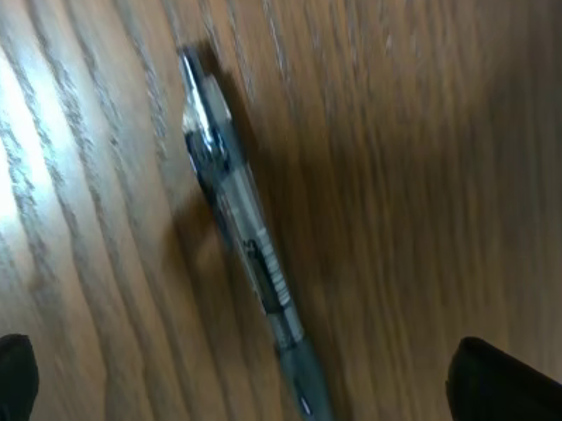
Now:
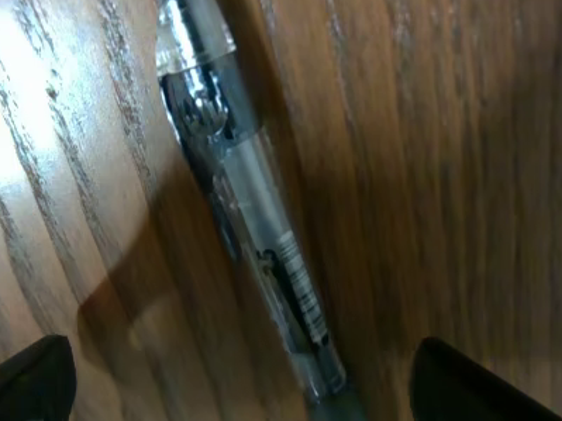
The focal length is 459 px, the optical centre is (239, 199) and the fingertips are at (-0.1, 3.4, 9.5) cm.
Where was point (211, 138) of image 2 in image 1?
[216, 170]
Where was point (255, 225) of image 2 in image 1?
[242, 224]
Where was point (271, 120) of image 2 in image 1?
[251, 157]
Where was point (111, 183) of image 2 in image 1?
[148, 201]
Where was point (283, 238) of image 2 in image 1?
[260, 233]
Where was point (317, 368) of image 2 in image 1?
[283, 323]
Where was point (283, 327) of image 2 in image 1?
[260, 295]
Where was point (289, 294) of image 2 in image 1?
[264, 270]
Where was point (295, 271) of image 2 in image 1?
[268, 254]
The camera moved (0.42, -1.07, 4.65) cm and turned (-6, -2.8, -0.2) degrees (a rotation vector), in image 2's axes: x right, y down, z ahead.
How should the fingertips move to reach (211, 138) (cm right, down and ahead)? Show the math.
In image 1: (216, 170)
Lens distortion: small
With the camera's turn undone = (216, 170) rotated by (6, 2.8, 0.2) degrees = (239, 121)
Parallax in x = 239 - 211 = 28 px
Pixels from centre = 239 - 239 = 0 px
Depth = (focal length * move right - pixels from centre * move ahead) / parallax = (459 * 0.42 - 0 * 4.65) / 28 = (192.78 - 0) / 28 = 192.78 / 28 = 6.9 cm
Right of the camera = (x - centre x) * depth / focal length = (211 - 239) * 6.9 / 459 = -0.4 cm
Down from the camera = (y - centre y) * depth / focal length = (138 - 199) * 6.9 / 459 = -0.9 cm
Offset = (right, down, depth) - fingertips = (-0.4, -0.9, 6.9) - (-0.1, 3.4, 9.5) = (-0.3, -4.3, -2.6) cm
If I closed now, would that point be between the fingertips? no
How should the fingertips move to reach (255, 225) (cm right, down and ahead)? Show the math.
In image 1: (242, 224)
Lens distortion: small
With the camera's turn undone = (242, 224) rotated by (6, 2.8, 0.2) degrees = (264, 176)
Parallax in y = 176 - 225 = -49 px
Pixels from centre = 176 - 199 = -23 px
Depth = (focal length * move down - pixels from centre * move ahead) / parallax = (459 * (-1.07) - (-23) * 4.65) / (-49) = (-491.13 - (-106.95)) / (-49) = -384.18 / (-49) = 7.8 cm
Right of the camera = (x - centre x) * depth / focal length = (255 - 239) * 7.8 / 459 = 0.3 cm
Down from the camera = (y - centre y) * depth / focal length = (225 - 199) * 7.8 / 459 = 0.4 cm
Offset = (right, down, depth) - fingertips = (0.3, 0.4, 7.8) - (-0.1, 3.4, 9.5) = (0.4, -3.0, -1.7) cm
If I closed now, would that point be between the fingertips? no
